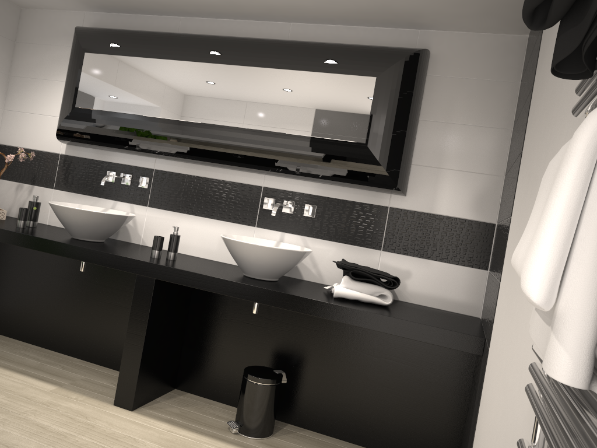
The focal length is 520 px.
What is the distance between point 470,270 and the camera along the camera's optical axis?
305 cm

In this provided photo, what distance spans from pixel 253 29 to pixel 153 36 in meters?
0.69

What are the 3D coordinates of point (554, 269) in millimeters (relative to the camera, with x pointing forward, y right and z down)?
(504, 250, 61)

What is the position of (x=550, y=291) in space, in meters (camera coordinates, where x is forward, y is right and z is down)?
(0.51, 0.25, 0.08)

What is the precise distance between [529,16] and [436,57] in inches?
101

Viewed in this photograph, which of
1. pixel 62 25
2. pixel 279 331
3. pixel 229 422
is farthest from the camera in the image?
pixel 62 25

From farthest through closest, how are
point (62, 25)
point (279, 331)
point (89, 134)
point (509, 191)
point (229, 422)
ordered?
point (62, 25) > point (89, 134) > point (279, 331) > point (229, 422) > point (509, 191)

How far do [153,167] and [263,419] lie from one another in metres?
1.91

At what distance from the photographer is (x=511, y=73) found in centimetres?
305

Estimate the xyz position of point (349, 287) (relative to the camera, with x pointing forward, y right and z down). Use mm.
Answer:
(2828, 279, 439)

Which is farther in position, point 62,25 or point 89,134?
point 62,25

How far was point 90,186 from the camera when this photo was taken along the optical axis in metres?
3.90

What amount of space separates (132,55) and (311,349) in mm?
2299

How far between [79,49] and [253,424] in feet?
9.21

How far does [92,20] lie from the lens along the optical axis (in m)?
3.99

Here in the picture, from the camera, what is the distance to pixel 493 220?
3030mm

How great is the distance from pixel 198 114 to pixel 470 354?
2197mm

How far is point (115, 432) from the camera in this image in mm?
2649

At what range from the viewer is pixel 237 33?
3.61 m

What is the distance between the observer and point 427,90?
3.19 m

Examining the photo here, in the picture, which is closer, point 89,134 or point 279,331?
point 279,331

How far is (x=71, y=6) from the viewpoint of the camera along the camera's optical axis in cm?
395

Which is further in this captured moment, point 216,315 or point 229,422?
point 216,315
